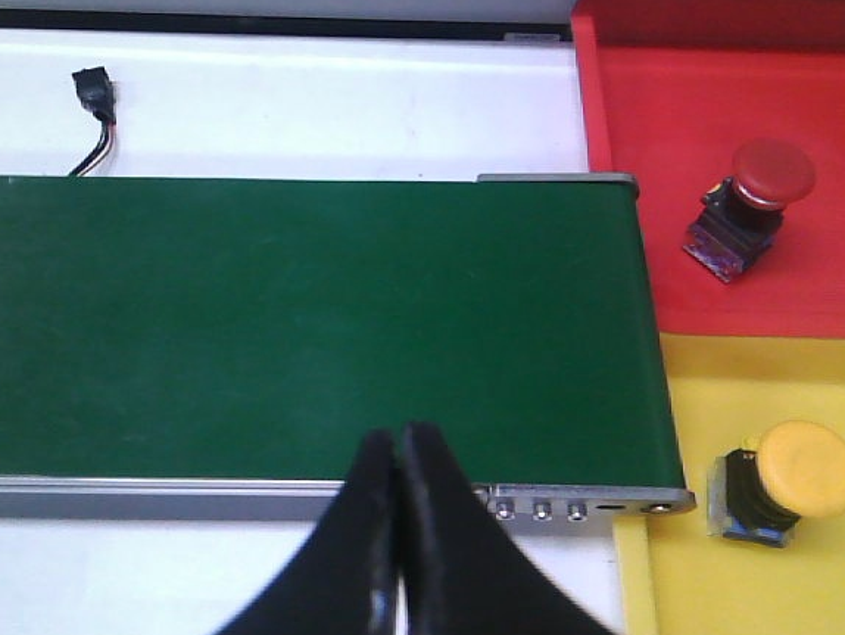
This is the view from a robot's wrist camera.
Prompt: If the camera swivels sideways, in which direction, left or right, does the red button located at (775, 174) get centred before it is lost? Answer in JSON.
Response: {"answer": "right"}

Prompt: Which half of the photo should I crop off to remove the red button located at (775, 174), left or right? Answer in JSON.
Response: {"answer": "right"}

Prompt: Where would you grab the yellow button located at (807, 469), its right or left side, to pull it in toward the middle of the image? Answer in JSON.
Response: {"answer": "left"}

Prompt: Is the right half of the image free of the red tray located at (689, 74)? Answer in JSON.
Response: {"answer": "no"}

